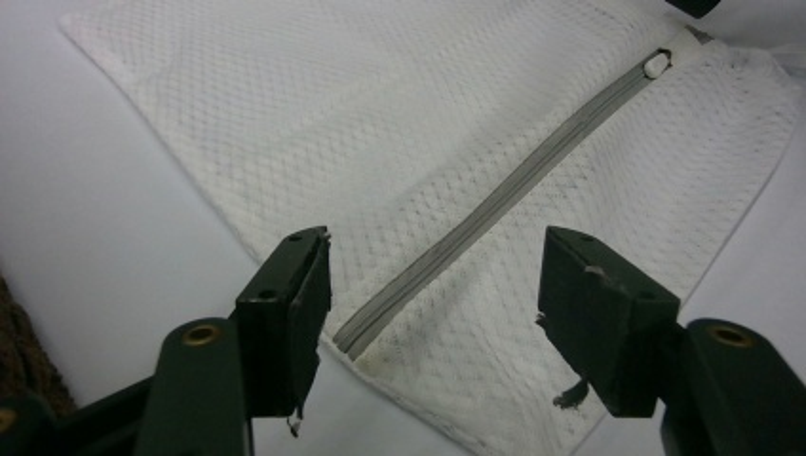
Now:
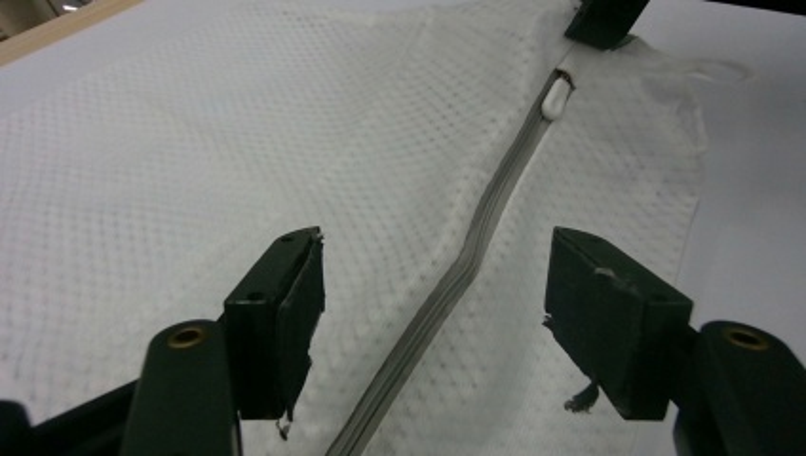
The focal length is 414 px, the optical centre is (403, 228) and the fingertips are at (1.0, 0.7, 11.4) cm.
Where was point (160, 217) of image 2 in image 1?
[300, 64]
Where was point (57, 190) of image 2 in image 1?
[217, 35]
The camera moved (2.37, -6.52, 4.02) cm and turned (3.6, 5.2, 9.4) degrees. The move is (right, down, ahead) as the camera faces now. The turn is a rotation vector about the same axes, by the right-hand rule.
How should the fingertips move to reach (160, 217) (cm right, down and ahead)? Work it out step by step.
Same point in image 1: (300, 64)
Lens distortion: small
Without the rotation = (300, 64) rotated by (-3.6, -5.2, -9.4) degrees = (238, 111)
Parallax in y = 111 - 217 = -106 px
Pixels from centre = 111 - 228 = -117 px
Depth = (focal length * move down - pixels from centre * move ahead) / parallax = (414 * (-6.52) - (-117) * 4.02) / (-106) = (-2699.28 - (-470.34)) / (-106) = -2228.94 / (-106) = 21.0 cm
Right of the camera = (x - centre x) * depth / focal length = (160 - 403) * 21.0 / 414 = -12.3 cm
Down from the camera = (y - centre y) * depth / focal length = (217 - 228) * 21.0 / 414 = -0.6 cm
From the fingertips = (right, down, depth) - fingertips = (-12.3, -0.6, 21.0) - (1.0, 0.7, 11.4) = (-13.3, -1.3, 9.6) cm
Is that point where the fingertips would close? no
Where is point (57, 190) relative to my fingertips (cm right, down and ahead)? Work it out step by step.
Same point in image 1: (217, 35)
Lens distortion: small
Without the rotation = (217, 35) rotated by (-3.6, -5.2, -9.4) degrees = (147, 94)
Parallax in y = 94 - 190 = -96 px
Pixels from centre = 94 - 228 = -134 px
Depth = (focal length * move down - pixels from centre * move ahead) / parallax = (414 * (-6.52) - (-134) * 4.02) / (-96) = (-2699.28 - (-538.68)) / (-96) = -2160.6 / (-96) = 22.5 cm
Right of the camera: about -19.0 cm
Down from the camera: about -2.1 cm
From the fingertips = (right, down, depth) - fingertips = (-19.0, -2.1, 22.5) - (1.0, 0.7, 11.4) = (-20.0, -2.8, 11.1) cm
Is that point where the fingertips would close? no
